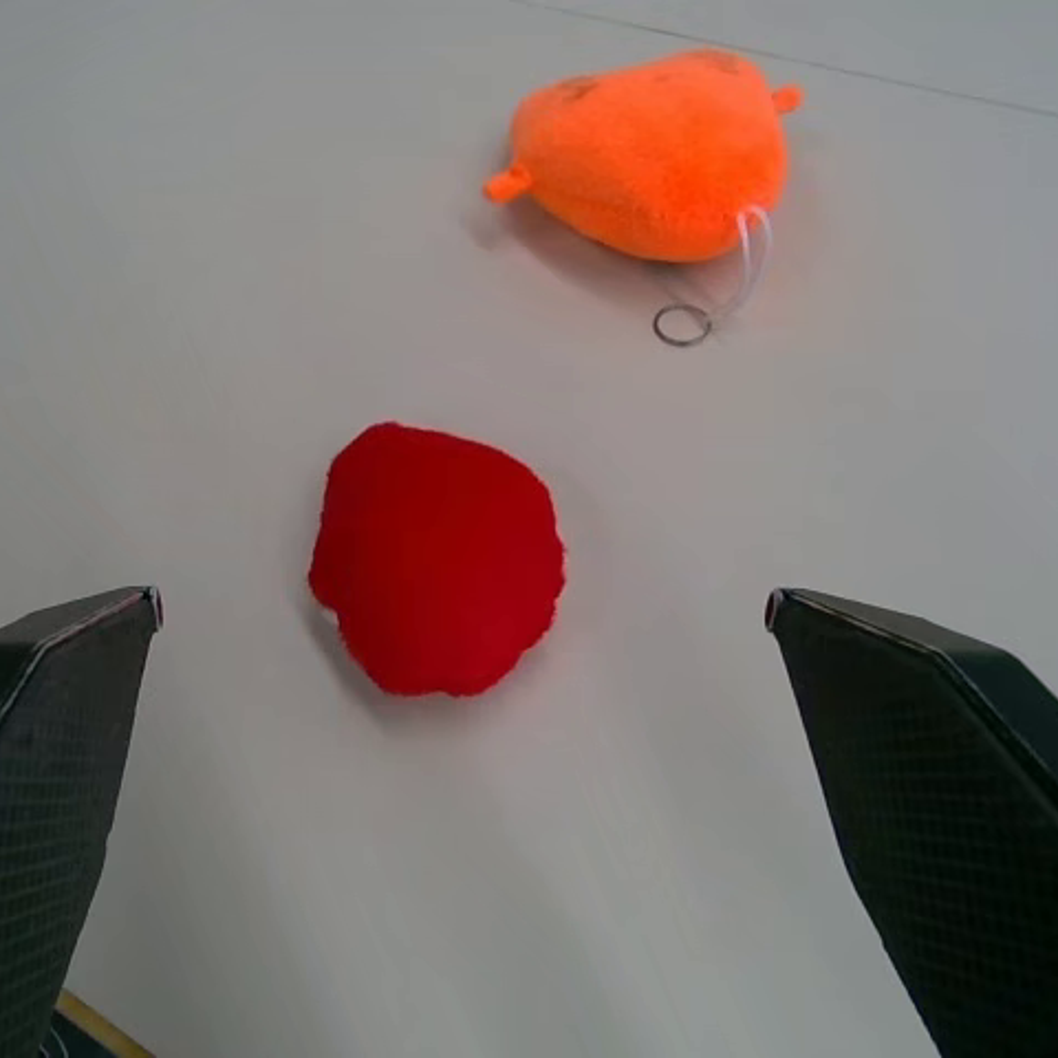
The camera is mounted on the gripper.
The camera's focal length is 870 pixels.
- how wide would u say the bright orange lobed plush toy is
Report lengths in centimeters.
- 6.1 cm
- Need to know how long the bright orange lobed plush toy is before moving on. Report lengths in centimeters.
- 8.5 cm
